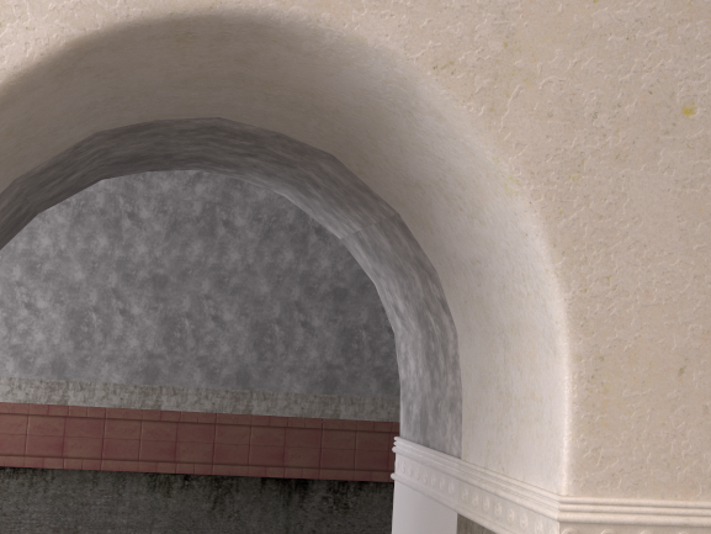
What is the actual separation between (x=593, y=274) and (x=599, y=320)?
0.19m

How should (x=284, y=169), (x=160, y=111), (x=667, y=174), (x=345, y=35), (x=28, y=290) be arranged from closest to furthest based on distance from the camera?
(x=345, y=35), (x=667, y=174), (x=160, y=111), (x=284, y=169), (x=28, y=290)

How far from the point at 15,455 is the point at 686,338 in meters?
8.97

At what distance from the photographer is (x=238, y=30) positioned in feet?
12.7

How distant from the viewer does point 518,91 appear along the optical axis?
3.93 meters

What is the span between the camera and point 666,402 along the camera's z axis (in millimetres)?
4396

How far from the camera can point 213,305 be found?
1204cm

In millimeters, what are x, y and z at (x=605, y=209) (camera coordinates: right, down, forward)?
(953, -222, 4176)

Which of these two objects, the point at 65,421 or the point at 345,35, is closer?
the point at 345,35

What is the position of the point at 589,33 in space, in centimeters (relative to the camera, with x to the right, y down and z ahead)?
(83, -82, 385)

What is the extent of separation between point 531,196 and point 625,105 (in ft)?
1.56

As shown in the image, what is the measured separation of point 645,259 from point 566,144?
1.94 feet

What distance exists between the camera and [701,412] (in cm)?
443

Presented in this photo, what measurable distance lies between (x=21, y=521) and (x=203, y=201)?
3.94m

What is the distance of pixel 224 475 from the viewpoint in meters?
12.2

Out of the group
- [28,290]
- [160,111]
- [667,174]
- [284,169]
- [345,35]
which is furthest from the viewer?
[28,290]

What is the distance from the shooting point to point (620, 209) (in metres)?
4.19

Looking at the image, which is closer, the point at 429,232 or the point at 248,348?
the point at 429,232

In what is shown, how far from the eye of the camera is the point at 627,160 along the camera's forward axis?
412cm

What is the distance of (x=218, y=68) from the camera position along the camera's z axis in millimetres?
4404

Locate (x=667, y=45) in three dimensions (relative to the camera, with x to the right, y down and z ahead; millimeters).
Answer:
(1119, -797, 3914)

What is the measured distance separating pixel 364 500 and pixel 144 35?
9.46m
